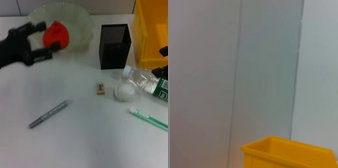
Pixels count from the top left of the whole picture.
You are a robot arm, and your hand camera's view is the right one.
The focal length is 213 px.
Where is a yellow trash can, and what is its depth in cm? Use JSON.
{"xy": [287, 152], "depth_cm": 58.4}
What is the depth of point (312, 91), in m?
0.87
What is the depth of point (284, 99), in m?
0.81
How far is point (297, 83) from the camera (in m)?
0.89
